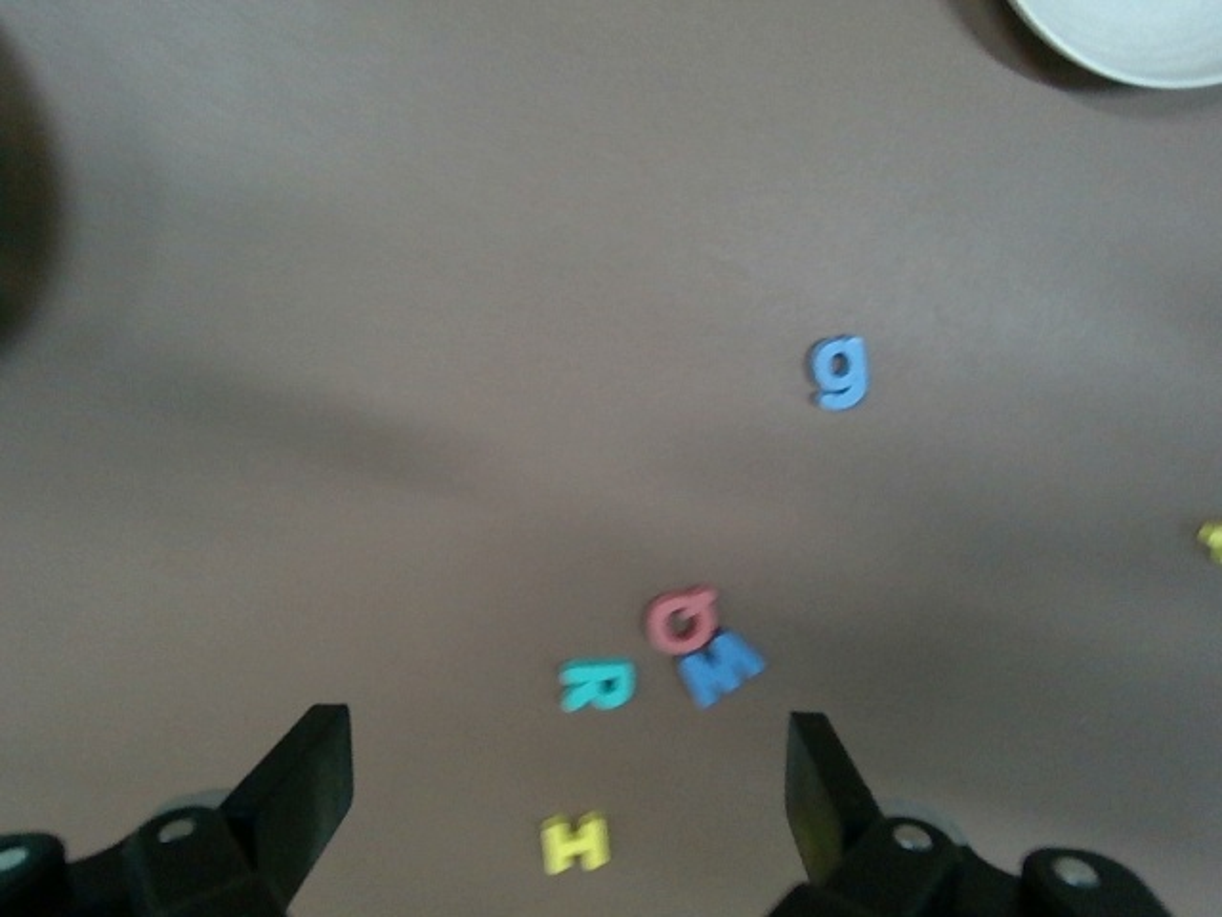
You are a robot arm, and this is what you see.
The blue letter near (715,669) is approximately 25 millimeters in width.
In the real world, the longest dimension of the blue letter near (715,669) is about 39 millimeters.
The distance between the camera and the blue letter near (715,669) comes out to 384 millimeters.
